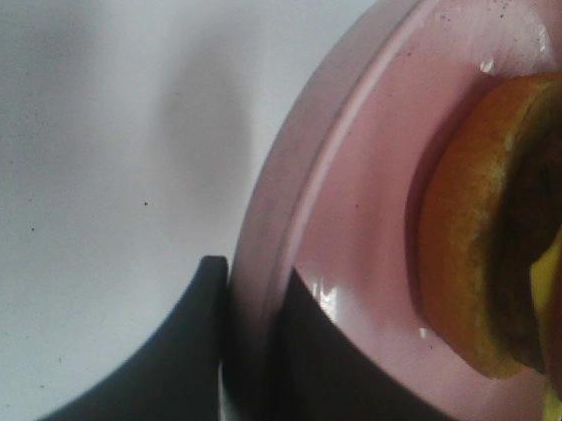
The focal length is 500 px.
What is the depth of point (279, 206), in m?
0.092
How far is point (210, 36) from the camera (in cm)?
21.1
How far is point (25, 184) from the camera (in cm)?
16.7
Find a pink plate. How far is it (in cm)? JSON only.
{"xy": [362, 193], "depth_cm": 14.0}
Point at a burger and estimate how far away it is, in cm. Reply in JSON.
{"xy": [474, 242], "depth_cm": 13.6}
